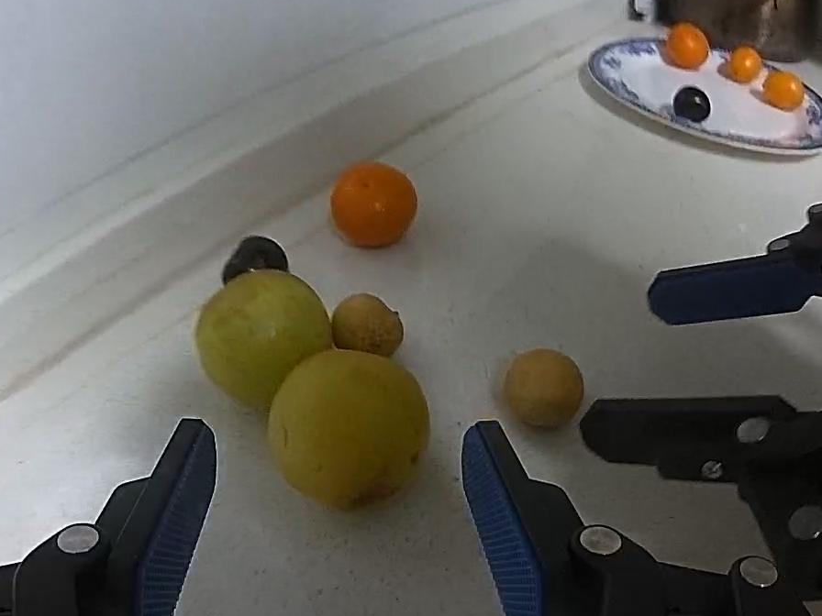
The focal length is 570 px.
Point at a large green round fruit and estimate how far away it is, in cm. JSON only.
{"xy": [265, 322], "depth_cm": 17.8}
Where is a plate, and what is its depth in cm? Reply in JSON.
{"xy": [627, 70], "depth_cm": 38.3}
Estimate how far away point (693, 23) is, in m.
0.447
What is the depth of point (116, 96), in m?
0.224
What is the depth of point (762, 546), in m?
0.126
